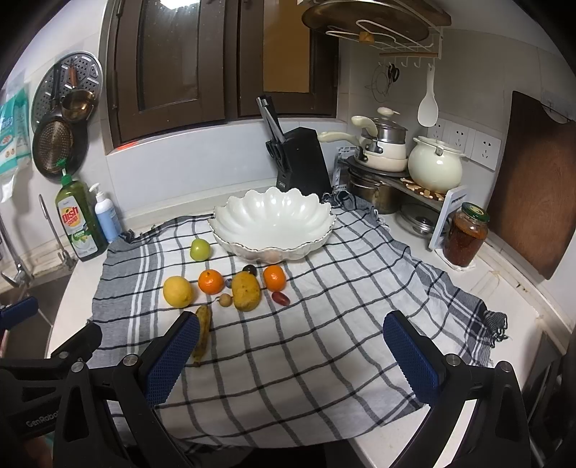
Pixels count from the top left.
Input: What's the depth of the jar at column 464, row 239 in this frame? Answer in cm.
Output: About 40.7 centimeters.
Input: In three-dimensional space, how far apart are the mango at column 246, row 290 and the green apple at column 200, row 249? Answer in cm.
Output: About 15.8 centimeters.
Input: Please identify which of the empty white scalloped bowl at column 271, row 223 and the mango at column 246, row 290 is nearest the camera.
Output: The mango.
Input: I'd like to know which is nearer the camera: the yellow lemon at column 177, row 291 or the spot at pixel column 150, row 247.
Output: The yellow lemon at column 177, row 291.
Input: Give the 3D distance separating the jar at column 464, row 239 and the empty white scalloped bowl at column 271, row 223. Answer in cm.
Output: About 49.0 centimeters.
Input: Need depth of the green apple at column 200, row 249 from the camera. Answer in cm.
Output: About 43.9 centimeters.
